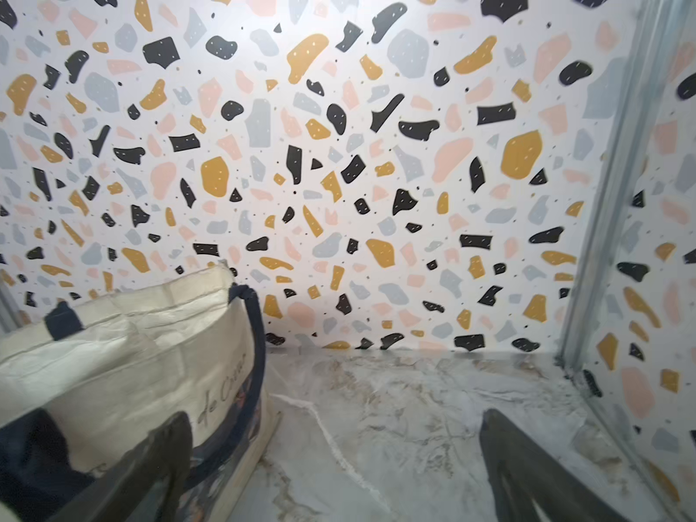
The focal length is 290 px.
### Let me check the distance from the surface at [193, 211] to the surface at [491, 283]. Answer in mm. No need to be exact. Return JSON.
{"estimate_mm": 557}

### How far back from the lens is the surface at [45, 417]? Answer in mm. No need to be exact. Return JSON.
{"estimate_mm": 171}

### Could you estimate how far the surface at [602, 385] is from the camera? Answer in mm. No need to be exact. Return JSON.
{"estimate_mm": 492}

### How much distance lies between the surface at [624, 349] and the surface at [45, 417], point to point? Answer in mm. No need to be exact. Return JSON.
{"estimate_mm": 658}

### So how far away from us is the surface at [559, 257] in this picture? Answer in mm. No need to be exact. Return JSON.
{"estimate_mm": 503}

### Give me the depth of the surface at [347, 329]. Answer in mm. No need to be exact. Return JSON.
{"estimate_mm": 599}

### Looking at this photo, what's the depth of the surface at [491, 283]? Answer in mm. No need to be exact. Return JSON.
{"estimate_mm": 530}

